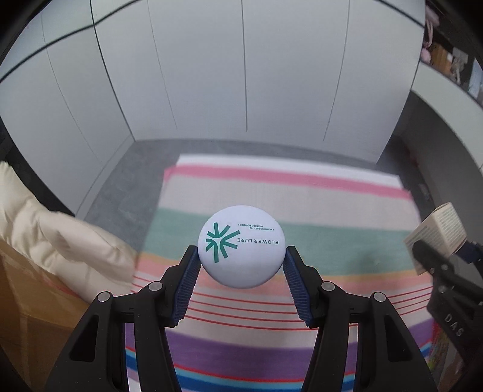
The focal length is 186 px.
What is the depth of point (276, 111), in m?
0.907
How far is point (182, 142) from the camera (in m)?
1.169
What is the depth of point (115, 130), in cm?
101.0
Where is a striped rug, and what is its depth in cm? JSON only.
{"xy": [271, 195], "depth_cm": 32.3}
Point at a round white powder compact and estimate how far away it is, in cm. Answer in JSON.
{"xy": [242, 245], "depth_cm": 10.9}
